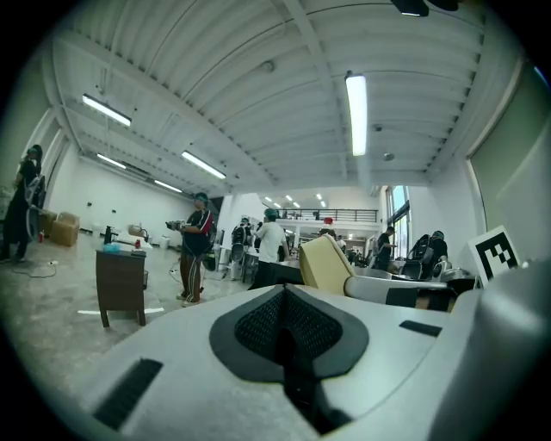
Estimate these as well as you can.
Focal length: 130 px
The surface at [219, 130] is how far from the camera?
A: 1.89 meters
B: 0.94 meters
A
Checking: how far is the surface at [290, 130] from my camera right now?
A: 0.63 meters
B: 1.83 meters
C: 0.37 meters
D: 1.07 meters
B
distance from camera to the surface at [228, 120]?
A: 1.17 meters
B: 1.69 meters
B
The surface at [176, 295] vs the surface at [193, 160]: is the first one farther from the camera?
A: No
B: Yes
A
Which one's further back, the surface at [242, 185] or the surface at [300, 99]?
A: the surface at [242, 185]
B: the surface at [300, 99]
A
